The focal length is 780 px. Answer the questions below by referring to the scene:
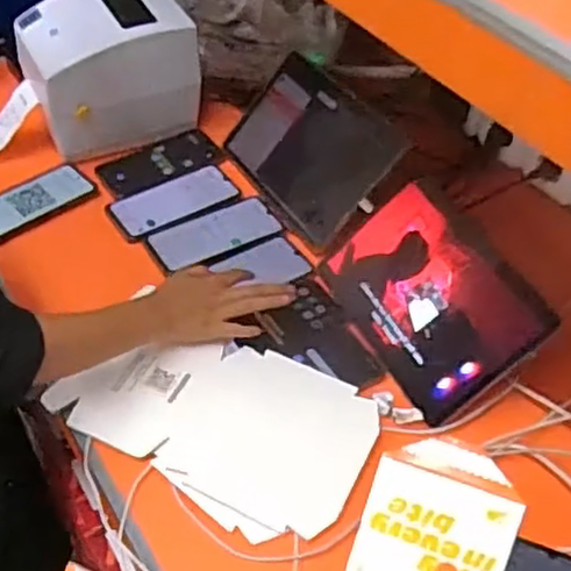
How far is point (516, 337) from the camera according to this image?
0.81 meters

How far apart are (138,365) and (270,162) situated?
39.6 centimetres

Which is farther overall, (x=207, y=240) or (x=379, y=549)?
(x=207, y=240)

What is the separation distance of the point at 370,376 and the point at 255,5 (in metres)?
0.65

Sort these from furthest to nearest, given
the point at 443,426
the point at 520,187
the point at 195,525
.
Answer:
the point at 520,187
the point at 443,426
the point at 195,525

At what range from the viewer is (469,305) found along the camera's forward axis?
83.3 centimetres

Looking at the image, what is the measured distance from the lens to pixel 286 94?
112.1 centimetres

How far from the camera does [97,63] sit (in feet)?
3.43

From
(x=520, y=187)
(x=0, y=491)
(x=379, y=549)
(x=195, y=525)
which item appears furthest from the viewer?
(x=520, y=187)

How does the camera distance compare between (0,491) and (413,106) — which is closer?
(0,491)

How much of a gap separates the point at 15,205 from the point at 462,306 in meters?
0.61

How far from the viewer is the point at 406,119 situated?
3.704 ft

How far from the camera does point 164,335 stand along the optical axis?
82.9 cm

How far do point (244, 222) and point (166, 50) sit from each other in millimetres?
271

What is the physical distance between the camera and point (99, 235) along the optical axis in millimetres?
1021

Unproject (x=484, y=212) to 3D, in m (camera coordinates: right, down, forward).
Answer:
(0.265, -0.097, 1.087)

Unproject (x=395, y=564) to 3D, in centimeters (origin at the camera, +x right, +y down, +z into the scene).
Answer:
(8.5, 21.7, 60.6)

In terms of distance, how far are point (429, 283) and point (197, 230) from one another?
0.32m

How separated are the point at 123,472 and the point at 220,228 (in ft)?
1.25

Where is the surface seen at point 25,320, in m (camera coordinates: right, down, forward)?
(-0.226, 0.030, 0.658)

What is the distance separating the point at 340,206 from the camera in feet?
3.40

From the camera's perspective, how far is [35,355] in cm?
67.0

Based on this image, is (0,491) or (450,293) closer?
(450,293)
